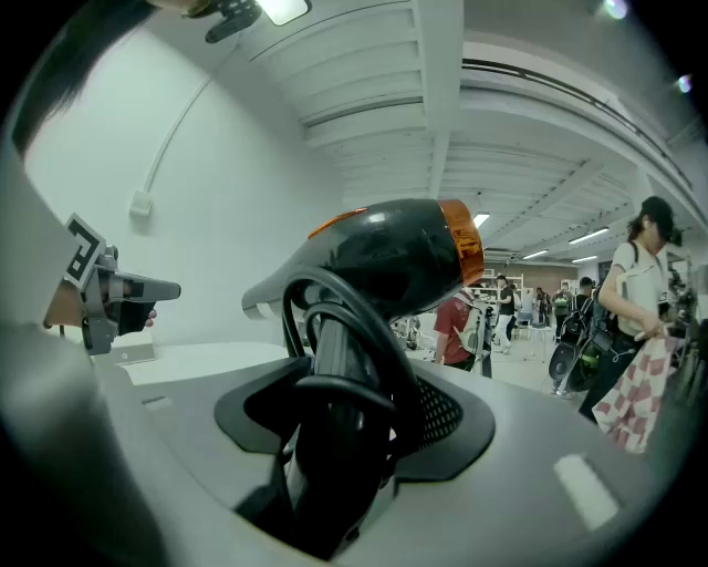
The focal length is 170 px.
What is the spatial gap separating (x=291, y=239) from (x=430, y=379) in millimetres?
1409

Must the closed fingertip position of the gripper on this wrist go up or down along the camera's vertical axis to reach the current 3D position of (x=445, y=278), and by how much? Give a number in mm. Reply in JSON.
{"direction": "up", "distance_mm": 53}

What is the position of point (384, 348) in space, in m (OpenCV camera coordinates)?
(0.015, 0.035, 0.079)

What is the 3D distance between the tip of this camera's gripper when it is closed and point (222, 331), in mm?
1018

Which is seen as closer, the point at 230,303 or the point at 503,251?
the point at 230,303

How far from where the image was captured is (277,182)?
1.093 meters

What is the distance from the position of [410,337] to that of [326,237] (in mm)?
3562

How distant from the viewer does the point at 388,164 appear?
181.0 cm

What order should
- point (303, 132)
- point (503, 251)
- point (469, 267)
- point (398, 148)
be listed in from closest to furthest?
point (469, 267)
point (303, 132)
point (398, 148)
point (503, 251)

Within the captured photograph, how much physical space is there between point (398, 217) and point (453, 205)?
0.039 meters

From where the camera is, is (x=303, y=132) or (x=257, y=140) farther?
(x=303, y=132)

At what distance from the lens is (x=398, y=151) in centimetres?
156.3

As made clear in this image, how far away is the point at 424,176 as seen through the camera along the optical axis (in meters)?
1.950

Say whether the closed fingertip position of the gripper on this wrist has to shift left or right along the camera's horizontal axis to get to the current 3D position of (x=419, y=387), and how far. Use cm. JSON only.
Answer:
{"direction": "right", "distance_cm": 4.2}

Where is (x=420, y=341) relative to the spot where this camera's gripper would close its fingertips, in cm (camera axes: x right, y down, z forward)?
(113.3, 100.7, 250.5)

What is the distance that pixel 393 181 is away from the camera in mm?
2140

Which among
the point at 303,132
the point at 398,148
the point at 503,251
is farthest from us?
the point at 503,251

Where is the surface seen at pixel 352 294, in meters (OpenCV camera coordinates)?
(-0.001, 0.008, 0.086)

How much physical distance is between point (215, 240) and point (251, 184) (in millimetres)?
445

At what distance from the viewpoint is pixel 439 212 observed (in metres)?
0.092

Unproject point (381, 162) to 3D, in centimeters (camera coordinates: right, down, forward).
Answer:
(32.8, -142.0, 178.1)

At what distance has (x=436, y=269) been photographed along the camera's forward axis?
0.089m

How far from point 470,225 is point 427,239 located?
0.033 metres

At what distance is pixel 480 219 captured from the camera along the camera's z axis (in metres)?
2.127

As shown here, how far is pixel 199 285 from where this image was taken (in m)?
0.656

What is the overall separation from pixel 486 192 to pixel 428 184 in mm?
927

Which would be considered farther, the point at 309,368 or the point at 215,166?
the point at 215,166
